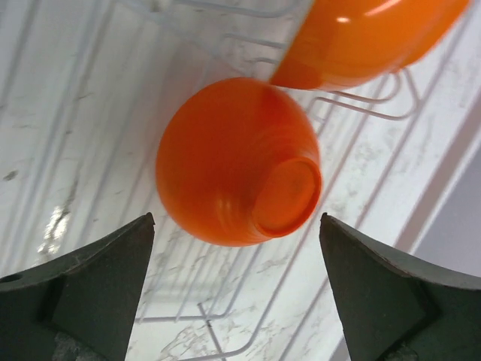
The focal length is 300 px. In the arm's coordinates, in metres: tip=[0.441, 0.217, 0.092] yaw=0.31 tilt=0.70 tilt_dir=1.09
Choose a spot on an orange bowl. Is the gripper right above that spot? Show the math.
Orange bowl: at (237, 173)
Going straight down, the gripper lands at: (235, 222)
Offset right in the image ≈ 0.003 m
Offset up in the image ≈ 0.025 m
Image right, in the arm's axes = (cos(yaw), sin(yaw)) = (cos(0.31), sin(0.31)) = (0.952, 0.305)
Image up, in the arm's axes = (-sin(yaw), cos(yaw)) = (-0.305, 0.952)
Move = offset right × image right + offset up × image up = 0.003 × (0.952, 0.305) + 0.025 × (-0.305, 0.952) = (-0.005, 0.025) m
New position = tip + move = (0.441, 0.217) + (-0.005, 0.025) = (0.436, 0.242) m
Distance to move = √((-0.005)² + 0.025²) = 0.025 m
Lined up (within 0.02 m)? 0.025 ≥ 0.02, so no
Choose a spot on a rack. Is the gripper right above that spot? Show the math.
Rack: at (77, 172)
Going straight down, the gripper lands at: (235, 222)
Offset right in the image ≈ -0.063 m
Offset up in the image ≈ 0.015 m
Image right, in the arm's axes = (cos(yaw), sin(yaw)) = (cos(0.31), sin(0.31)) = (0.952, 0.305)
Image up, in the arm's axes = (-sin(yaw), cos(yaw)) = (-0.305, 0.952)
Move = offset right × image right + offset up × image up = -0.063 × (0.952, 0.305) + 0.015 × (-0.305, 0.952) = (-0.065, -0.005) m
New position = tip + move = (0.441, 0.217) + (-0.065, -0.005) = (0.376, 0.212) m
Distance to move = √((-0.065)² + (-0.005)²) = 0.065 m
Lined up (within 0.02 m)? 0.065 ≥ 0.02, so no
